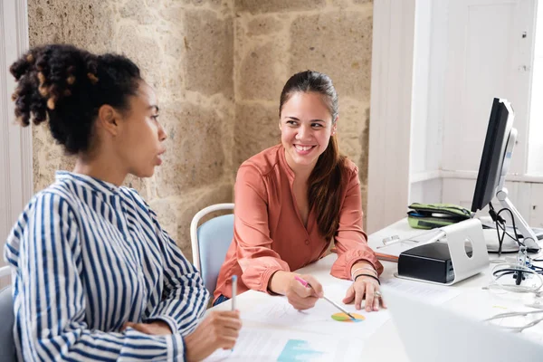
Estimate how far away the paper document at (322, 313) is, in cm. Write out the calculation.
Edge pixels: (236, 304), (389, 315)
Real span ≈ 37.5 cm
Apparent span = √((389 - 236)² + (315 - 304)²) = 153 px
Focal length ≈ 520 px
Depth = focal length × real span / apparent span = 520 × 37.5 / 153 = 127.5 cm
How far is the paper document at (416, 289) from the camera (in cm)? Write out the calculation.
Edge pixels: (381, 281), (457, 295)
Real span ≈ 22.4 cm
Apparent span = √((457 - 381)² + (295 - 281)²) = 77 px
Depth = focal length × real span / apparent span = 520 × 22.4 / 77 = 151.3 cm
